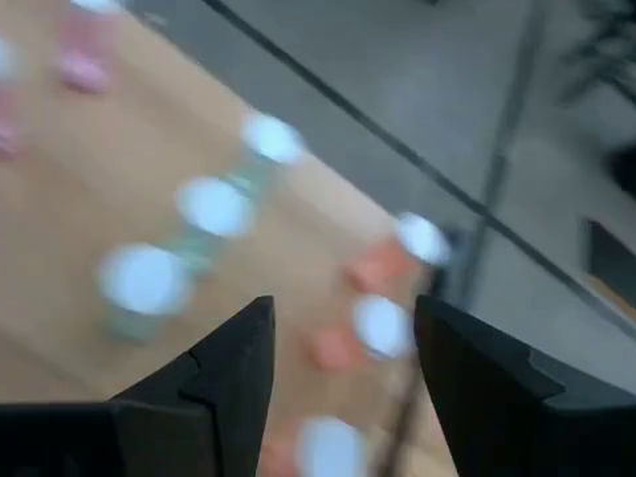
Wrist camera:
Operator: After a left-right flip of the image, is the white cap at <216, 210> to the right or left of the pink bottle at <89, 60>?
Robot: Left.
Operator: Which side of the pink bottle at <89, 60> needs a block so the white cap at <216, 210> can't slide sideways into it, left or right, from the camera's view?
Robot: Right.
Operator: If the items were listed from top to bottom as they appear in the image, would the white cap at <216, 210> come after the pink bottle at <89, 60>?
Robot: Yes.
